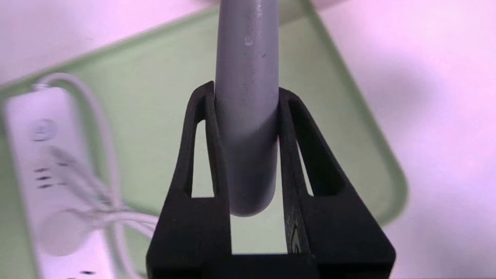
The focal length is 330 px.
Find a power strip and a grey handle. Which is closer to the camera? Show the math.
Power strip: at (40, 112), depth ≈ 26.8 cm
Grey handle: at (248, 33), depth ≈ 12.1 cm
Compare the depths: 12.1 < 26.8
Closer: grey handle
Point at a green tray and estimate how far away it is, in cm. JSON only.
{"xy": [142, 74], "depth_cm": 32.0}
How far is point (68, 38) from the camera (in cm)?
31.9
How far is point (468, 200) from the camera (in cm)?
35.3
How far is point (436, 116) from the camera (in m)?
0.37
